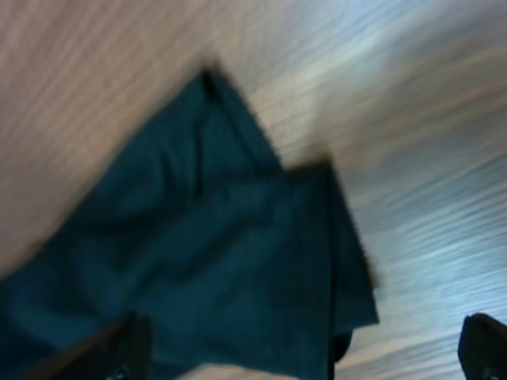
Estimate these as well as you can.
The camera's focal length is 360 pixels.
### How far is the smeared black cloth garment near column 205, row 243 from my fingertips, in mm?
154 mm

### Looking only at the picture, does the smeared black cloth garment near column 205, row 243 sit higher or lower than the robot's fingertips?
higher

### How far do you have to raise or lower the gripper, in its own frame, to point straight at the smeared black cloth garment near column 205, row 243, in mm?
down by 52 mm

